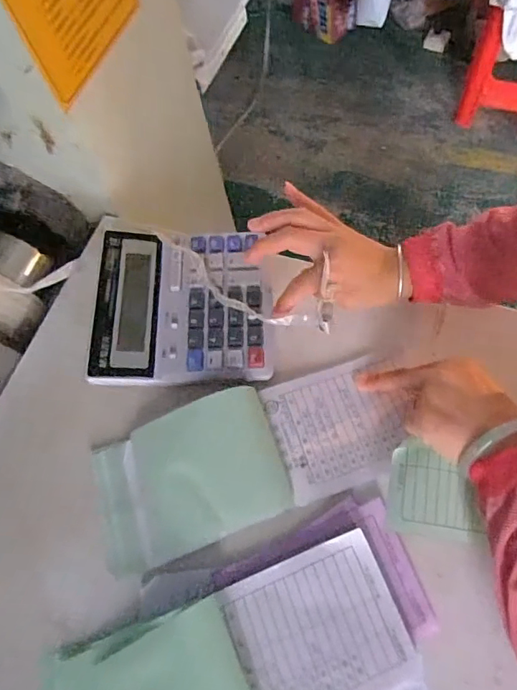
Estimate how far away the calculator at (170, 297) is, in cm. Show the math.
Edge pixels: (95, 302), (271, 302)
Actual span: about 16.5 cm
Span in pixels = 271 - 95 = 176 px
Focal length: about 480 px
Depth = focal length * actual span / span in pixels = 480 * 16.5 / 176 = 45.0 cm
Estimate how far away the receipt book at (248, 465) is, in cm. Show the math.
Edge pixels: (106, 524), (395, 404)
Actual span: about 26.3 cm
Span in pixels = sqrt((395 - 106)^2 + (524 - 404)^2) = 313 px
Depth = focal length * actual span / span in pixels = 480 * 26.3 / 313 = 40.3 cm
